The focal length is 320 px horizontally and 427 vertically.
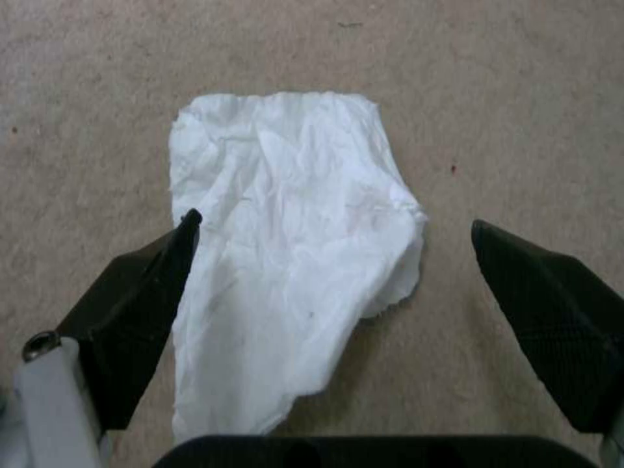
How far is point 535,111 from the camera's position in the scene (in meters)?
0.203

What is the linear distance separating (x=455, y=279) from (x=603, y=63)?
189 mm

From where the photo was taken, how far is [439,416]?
13.1 cm

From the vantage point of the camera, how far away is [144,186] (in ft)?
0.563

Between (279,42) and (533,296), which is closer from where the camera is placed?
(533,296)

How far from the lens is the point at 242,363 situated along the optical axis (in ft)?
0.383

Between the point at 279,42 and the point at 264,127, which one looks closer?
the point at 264,127

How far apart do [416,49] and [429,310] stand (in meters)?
0.146

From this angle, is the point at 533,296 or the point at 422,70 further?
the point at 422,70

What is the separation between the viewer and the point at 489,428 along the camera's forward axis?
0.129 metres

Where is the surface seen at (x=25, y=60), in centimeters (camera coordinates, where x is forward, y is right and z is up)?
(20.7, -18.8, 8.6)

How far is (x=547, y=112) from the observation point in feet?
0.666

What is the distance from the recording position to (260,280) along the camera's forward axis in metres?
0.126

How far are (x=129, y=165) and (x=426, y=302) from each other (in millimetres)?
167

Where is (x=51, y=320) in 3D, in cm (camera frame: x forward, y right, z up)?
(14.1, -11.7, -2.8)

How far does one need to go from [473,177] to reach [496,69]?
0.080 meters

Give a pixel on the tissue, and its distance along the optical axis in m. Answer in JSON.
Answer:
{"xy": [285, 260], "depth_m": 0.129}

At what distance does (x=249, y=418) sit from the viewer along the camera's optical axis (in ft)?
0.361
